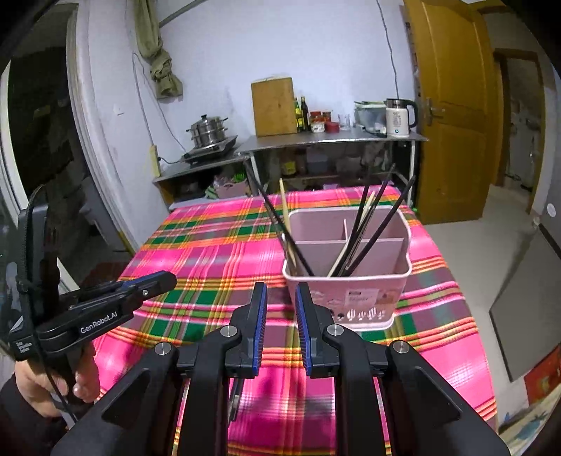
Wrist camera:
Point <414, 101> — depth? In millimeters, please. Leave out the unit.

894

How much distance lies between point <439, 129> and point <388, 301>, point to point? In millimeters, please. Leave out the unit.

1453

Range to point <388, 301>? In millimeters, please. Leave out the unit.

232

